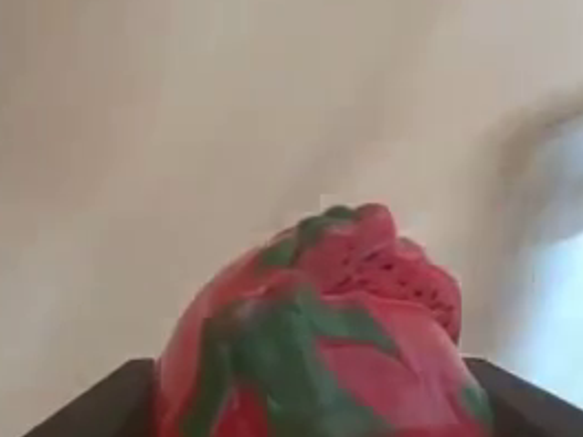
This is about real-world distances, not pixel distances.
- direct distance the spot at pixel column 133, row 142–the spot at pixel column 398, row 148: 76 mm
- direct distance the spot at pixel column 272, row 38–the spot at pixel column 89, row 318: 78 mm
- direct distance the spot at pixel column 27, row 51–the spot at pixel column 546, row 283: 174 mm
- range to the spot at pixel column 133, row 142: 156 mm
- far object the spot at pixel column 272, row 38 vs the spot at pixel column 546, row 283: the spot at pixel column 546, row 283
- farther-by the spot at pixel column 398, row 148 vs the spot at pixel column 89, row 318: 30 mm
- lens-to-spot at pixel column 27, row 51 distance: 137 mm
- the spot at pixel column 407, row 179 depth estimate: 204 mm
